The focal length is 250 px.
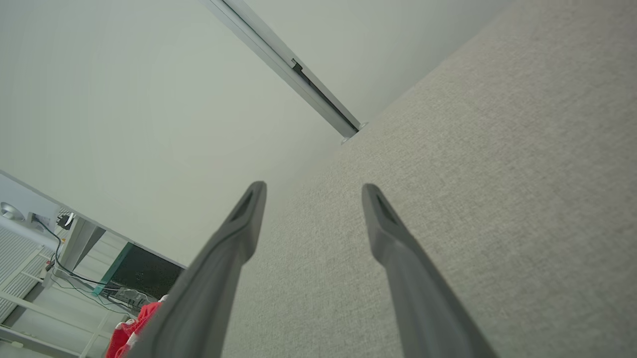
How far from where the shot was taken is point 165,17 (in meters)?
0.577

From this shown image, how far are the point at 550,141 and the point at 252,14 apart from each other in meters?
0.631

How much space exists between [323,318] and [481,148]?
0.657ft

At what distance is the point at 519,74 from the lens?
0.224m

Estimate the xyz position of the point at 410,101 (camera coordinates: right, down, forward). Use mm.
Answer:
(137, -109, 356)

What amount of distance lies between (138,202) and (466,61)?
1.100m

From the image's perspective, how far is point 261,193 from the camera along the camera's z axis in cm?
9.8

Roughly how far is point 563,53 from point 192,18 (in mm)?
698

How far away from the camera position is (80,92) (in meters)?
0.678

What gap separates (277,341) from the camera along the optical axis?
23.6cm

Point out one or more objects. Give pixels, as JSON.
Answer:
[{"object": "red scrap", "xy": [132, 330]}]

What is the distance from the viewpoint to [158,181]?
86.2cm

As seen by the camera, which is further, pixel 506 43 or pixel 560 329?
pixel 506 43

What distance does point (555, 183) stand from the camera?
147 mm

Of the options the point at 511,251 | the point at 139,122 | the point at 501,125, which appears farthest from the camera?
the point at 139,122

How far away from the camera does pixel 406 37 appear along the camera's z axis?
582mm

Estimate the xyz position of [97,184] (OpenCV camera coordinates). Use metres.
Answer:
(-0.808, 0.032, 0.870)

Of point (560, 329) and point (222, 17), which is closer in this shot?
point (560, 329)
